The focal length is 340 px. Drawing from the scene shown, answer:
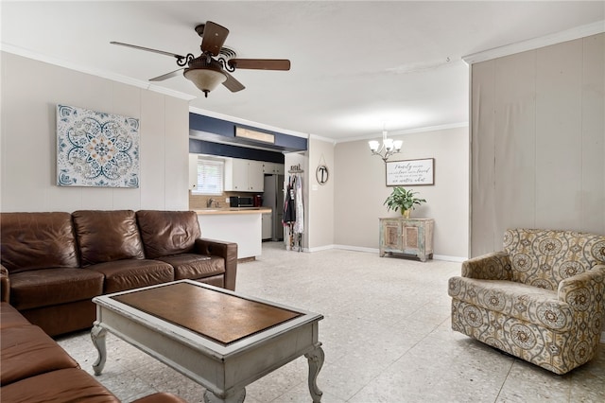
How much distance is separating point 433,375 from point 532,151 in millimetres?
2063

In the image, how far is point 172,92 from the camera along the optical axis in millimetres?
4250

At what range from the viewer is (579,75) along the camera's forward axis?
2.69 meters

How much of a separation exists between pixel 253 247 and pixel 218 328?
4.45 metres

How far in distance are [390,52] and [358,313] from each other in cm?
245

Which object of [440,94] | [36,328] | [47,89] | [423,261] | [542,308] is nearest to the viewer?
[36,328]

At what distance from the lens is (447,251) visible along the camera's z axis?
604cm

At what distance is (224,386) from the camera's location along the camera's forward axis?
130 centimetres

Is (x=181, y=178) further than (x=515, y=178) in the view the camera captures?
Yes

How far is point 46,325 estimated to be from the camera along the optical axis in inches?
96.1

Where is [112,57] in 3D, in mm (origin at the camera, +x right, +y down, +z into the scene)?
(-1831, -1392, 3252)

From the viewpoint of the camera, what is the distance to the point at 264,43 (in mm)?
2947

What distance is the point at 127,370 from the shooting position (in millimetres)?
2096

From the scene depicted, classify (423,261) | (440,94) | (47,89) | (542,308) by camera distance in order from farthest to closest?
(423,261) > (440,94) > (47,89) > (542,308)

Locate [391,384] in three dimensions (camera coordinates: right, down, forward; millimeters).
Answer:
(517, 1059, 1948)

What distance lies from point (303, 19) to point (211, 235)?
3685 mm

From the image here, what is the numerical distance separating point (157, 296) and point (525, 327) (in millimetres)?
2306

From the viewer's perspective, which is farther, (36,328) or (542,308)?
(542,308)

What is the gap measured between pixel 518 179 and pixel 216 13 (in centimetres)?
283

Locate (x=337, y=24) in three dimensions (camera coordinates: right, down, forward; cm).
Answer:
(27, -137, 261)

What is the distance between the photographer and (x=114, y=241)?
329 cm

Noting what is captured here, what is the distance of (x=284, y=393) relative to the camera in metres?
1.87
